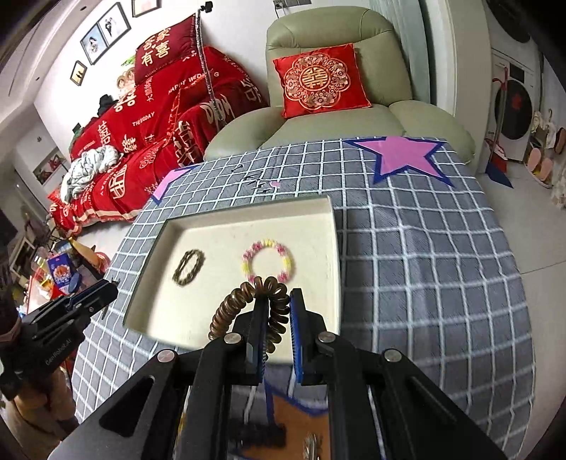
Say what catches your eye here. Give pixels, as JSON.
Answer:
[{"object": "brown spiral hair tie", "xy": [248, 308]}]

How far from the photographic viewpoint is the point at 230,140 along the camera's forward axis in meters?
0.737

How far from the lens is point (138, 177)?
1.109 m

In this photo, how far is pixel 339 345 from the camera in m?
0.071

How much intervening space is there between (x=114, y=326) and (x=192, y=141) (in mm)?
871

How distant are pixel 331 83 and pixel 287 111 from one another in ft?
0.822

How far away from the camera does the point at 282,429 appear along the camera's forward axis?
0.156 m

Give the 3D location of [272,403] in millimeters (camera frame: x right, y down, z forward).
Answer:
(-4, 164, 177)

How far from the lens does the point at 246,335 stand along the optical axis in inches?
3.27

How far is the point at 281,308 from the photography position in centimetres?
11.6

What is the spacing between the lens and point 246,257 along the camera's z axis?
29.5cm

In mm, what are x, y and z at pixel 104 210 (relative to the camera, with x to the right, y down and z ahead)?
(-1400, -257, 1343)

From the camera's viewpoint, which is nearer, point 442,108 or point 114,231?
point 442,108

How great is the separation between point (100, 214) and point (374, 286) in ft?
6.609

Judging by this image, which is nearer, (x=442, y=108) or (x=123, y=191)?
(x=442, y=108)

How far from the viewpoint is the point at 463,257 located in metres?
0.204

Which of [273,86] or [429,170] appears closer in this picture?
[429,170]

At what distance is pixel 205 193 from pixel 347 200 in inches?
11.43
